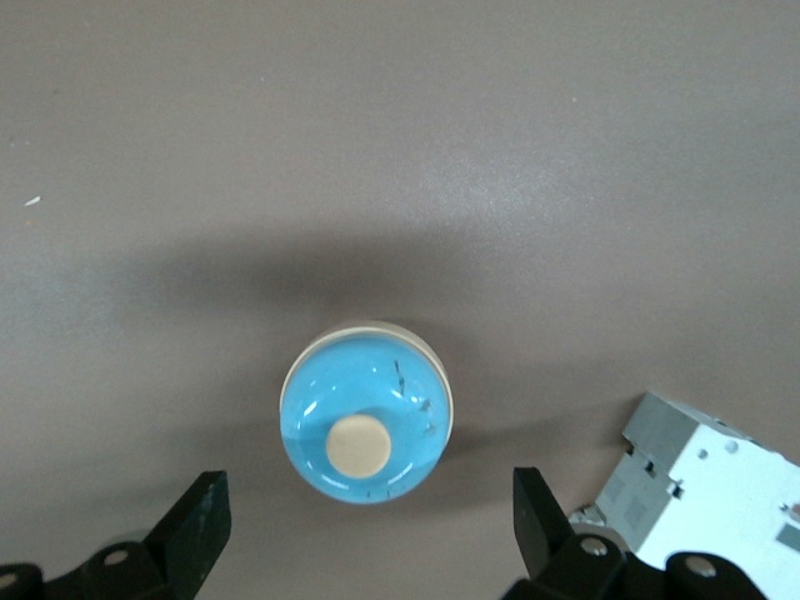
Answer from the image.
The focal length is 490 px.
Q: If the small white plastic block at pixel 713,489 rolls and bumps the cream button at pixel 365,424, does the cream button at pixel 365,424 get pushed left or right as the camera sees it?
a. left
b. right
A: a
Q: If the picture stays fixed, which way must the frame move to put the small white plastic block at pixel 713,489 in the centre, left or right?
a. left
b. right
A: b
